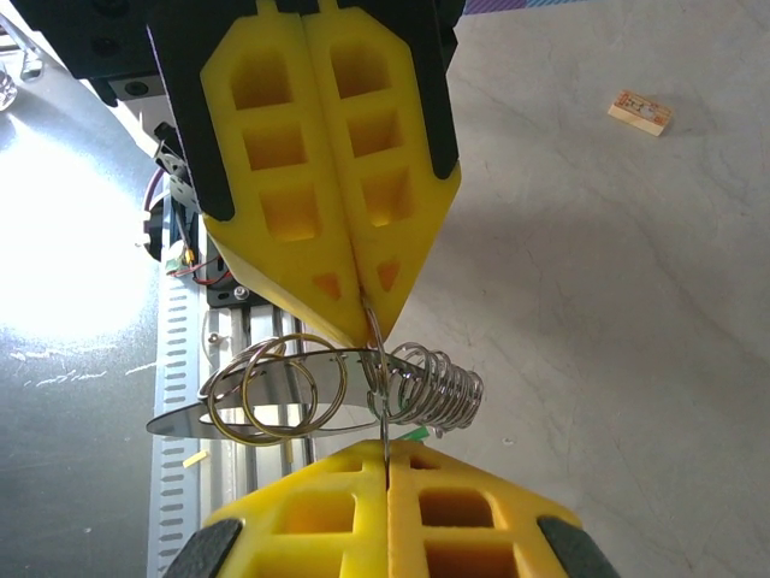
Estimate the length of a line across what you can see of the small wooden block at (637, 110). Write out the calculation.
Physical size ≈ 6.1 cm
Endpoints: (615, 100), (667, 124)
Size in pixels = sqrt((667 - 615)^2 + (124 - 100)^2) = 57 px
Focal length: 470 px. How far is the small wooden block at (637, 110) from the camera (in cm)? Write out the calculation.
Depth = focal length * physical size / size in pixels = 470 * 6.1 / 57 = 50.3 cm
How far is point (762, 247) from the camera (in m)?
0.463
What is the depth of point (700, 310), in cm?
44.0
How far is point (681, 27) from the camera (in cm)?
58.3
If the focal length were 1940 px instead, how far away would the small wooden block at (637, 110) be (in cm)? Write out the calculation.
Depth = focal length * physical size / size in pixels = 1940 * 6.1 / 57 = 207.6 cm
